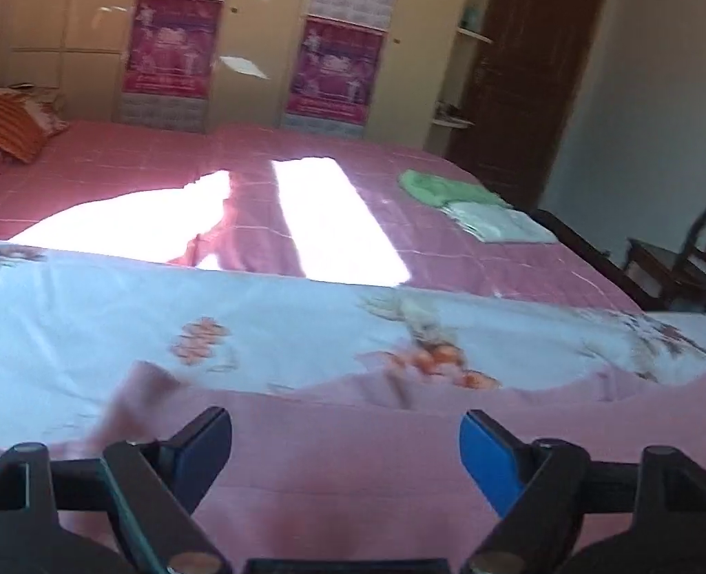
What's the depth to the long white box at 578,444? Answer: Not in frame
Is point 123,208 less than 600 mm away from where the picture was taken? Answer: No
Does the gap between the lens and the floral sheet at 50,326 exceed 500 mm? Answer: No
